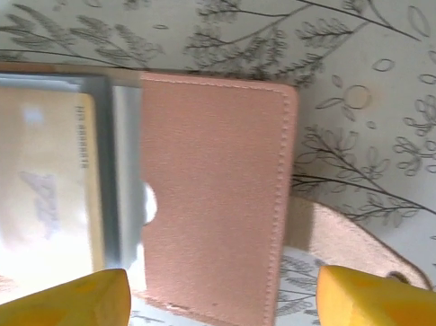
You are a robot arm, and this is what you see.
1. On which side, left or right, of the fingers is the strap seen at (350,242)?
right
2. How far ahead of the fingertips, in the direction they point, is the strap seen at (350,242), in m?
0.037 m
